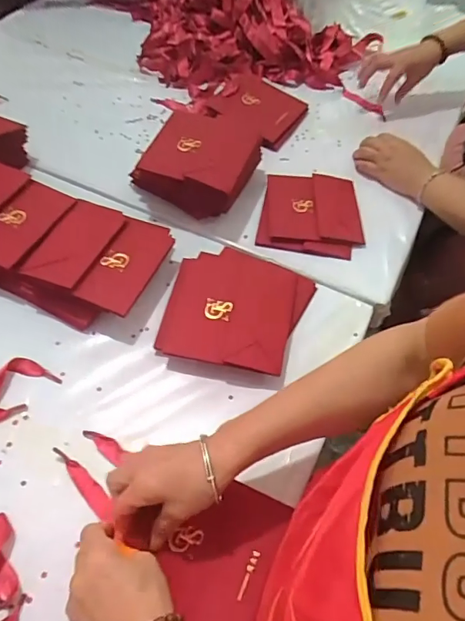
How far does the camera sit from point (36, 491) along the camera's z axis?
1.489 feet

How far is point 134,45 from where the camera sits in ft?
3.313

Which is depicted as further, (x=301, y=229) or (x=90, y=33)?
(x=90, y=33)

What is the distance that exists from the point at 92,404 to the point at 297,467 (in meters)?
0.237

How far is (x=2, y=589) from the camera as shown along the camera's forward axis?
0.401 metres

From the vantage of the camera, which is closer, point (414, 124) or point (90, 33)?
point (414, 124)

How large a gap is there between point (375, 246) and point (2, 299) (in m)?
0.515

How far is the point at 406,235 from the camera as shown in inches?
26.59

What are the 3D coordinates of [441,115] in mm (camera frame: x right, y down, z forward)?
(405, -378, 873)

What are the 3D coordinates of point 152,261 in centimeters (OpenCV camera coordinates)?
(-10.1, -6.2, 56.9)

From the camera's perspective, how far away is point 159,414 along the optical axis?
515 mm

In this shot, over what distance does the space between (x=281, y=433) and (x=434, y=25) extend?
109.6 centimetres

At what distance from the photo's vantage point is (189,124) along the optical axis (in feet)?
2.300

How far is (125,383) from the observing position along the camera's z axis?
20.99 inches

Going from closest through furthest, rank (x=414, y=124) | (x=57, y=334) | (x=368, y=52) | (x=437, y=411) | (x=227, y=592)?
(x=437, y=411), (x=227, y=592), (x=57, y=334), (x=414, y=124), (x=368, y=52)

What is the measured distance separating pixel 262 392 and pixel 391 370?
0.616ft

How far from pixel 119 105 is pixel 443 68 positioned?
0.611 metres

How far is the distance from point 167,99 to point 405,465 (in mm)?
829

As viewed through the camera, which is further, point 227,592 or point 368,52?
point 368,52

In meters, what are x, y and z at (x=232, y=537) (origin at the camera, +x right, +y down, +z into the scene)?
(0.000, 0.216, 0.429)

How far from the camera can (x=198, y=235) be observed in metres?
0.667

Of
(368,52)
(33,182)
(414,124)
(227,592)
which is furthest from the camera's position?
(368,52)

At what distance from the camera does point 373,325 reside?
2.020 ft
